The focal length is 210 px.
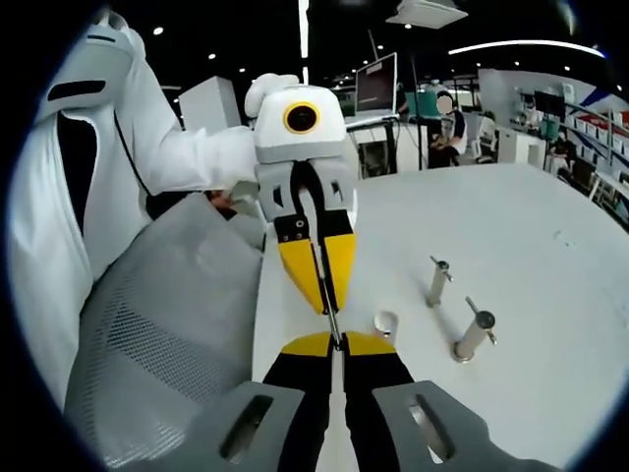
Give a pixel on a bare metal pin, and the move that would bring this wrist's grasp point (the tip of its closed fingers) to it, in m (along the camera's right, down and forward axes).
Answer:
(384, 321), offset (0.040, 0.001, 0.024)

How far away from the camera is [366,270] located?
29.0cm

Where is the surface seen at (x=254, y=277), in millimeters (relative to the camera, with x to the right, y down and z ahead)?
(-122, 62, 324)

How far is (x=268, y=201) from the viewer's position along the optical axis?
149 millimetres

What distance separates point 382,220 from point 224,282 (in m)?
0.300

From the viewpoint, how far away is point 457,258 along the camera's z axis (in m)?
0.271

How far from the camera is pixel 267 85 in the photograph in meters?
0.135

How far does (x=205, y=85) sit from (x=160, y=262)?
5.079 metres

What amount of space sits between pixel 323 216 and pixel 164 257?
0.208 metres

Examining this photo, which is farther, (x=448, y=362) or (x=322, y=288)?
(x=448, y=362)

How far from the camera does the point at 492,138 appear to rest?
2.345 metres

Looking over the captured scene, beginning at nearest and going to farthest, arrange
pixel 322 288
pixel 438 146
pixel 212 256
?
pixel 322 288, pixel 212 256, pixel 438 146

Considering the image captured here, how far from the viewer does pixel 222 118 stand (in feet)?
11.695

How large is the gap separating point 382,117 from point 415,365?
68.1 centimetres

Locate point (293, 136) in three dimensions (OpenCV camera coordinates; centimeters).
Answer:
(-2.8, -8.2, 14.8)

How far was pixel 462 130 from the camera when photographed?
5.755 ft

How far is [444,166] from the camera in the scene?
2060 mm

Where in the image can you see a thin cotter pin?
(333, 321)

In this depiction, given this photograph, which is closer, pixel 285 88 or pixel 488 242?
pixel 285 88
